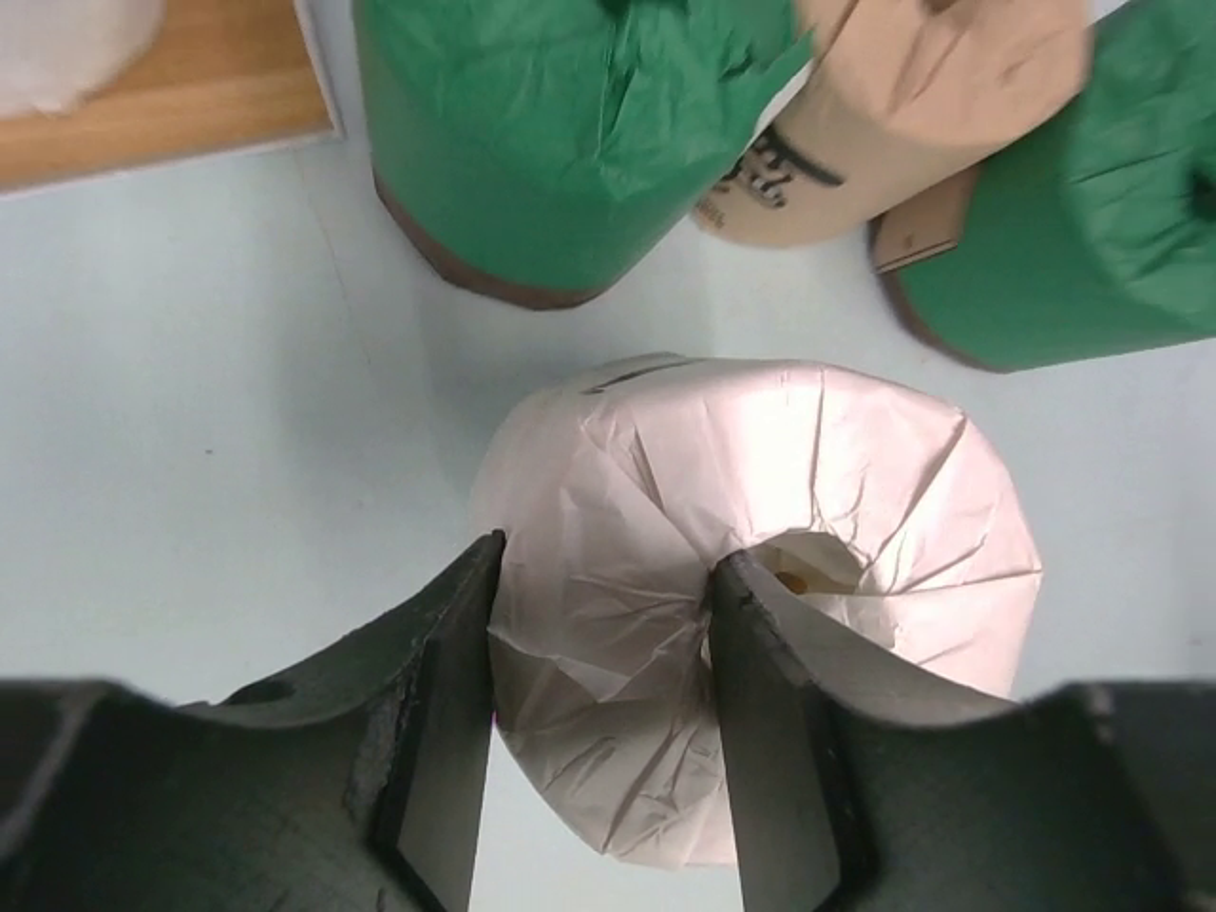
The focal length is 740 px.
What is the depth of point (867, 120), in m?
0.20
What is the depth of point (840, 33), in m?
0.20
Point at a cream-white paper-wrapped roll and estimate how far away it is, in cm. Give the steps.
Position in the image: (631, 475)
Opposite edges: (498, 711), (969, 422)
Apparent span = √((969 − 498)² + (711 − 422)²) = 553 px
Physical span ≈ 9.8 cm
Distance from the camera = focal length × physical span ÷ apparent span = 740 × 9.8 ÷ 553 = 13.1 cm
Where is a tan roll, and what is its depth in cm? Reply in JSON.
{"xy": [922, 86], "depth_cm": 20.5}
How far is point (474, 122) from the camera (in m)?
0.17
